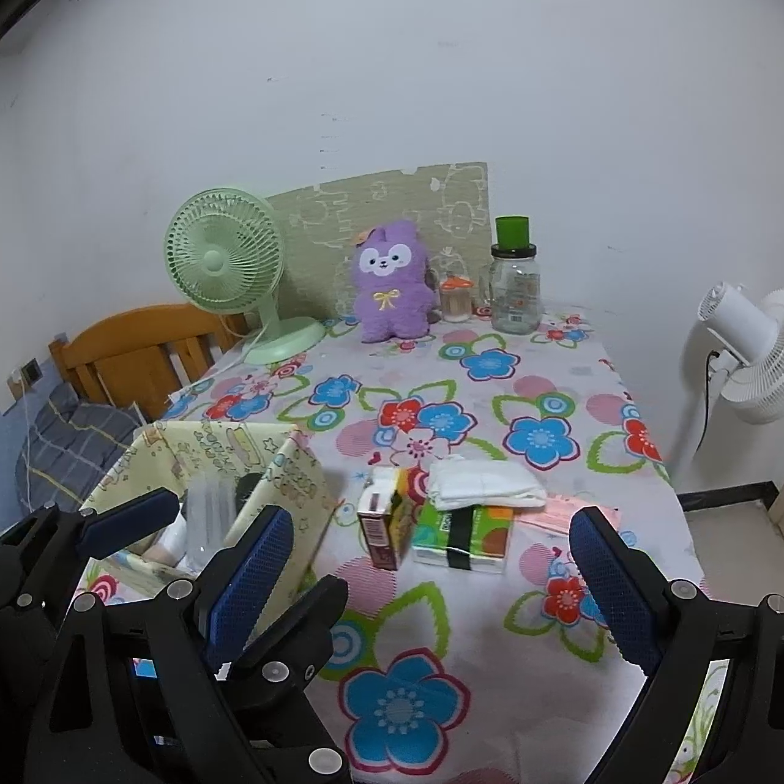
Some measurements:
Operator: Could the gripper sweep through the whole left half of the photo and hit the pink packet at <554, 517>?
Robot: no
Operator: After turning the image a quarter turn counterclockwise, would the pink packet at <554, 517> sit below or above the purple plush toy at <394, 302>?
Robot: above
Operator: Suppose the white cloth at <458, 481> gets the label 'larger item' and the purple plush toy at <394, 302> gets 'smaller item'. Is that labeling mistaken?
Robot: yes
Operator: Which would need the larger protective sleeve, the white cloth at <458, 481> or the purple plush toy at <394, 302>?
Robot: the purple plush toy
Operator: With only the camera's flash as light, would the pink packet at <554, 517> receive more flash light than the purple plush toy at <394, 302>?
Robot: yes
